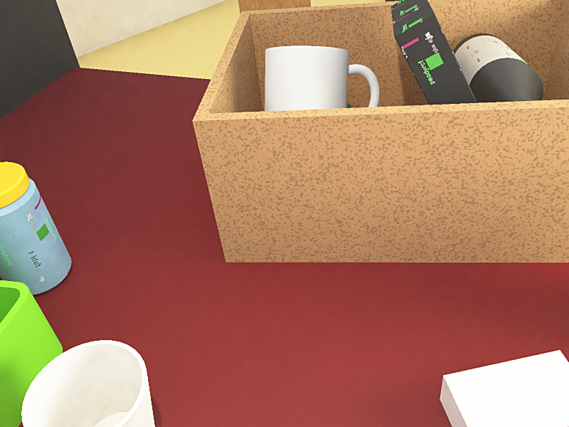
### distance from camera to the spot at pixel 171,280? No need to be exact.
56 centimetres

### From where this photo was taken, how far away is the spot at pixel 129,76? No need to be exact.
97 centimetres

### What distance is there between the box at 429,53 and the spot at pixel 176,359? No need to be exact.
34 centimetres

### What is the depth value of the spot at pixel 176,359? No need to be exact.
49 centimetres

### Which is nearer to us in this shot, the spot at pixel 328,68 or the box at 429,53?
The box at 429,53

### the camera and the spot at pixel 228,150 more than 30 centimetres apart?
Yep

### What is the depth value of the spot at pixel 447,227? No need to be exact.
52 centimetres

